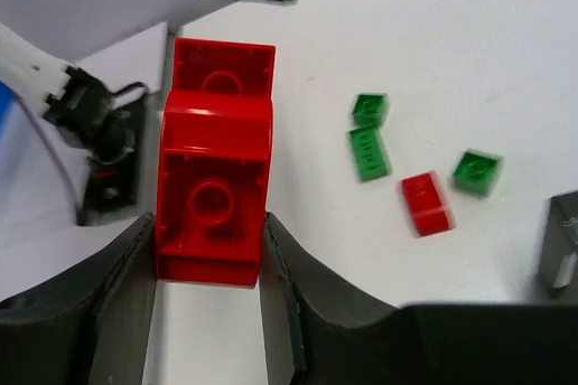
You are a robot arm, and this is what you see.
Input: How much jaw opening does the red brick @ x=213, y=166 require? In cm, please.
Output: Roughly 3.1 cm
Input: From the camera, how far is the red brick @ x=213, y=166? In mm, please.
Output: Roughly 126 mm
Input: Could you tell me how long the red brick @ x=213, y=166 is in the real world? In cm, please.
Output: Roughly 7.6 cm
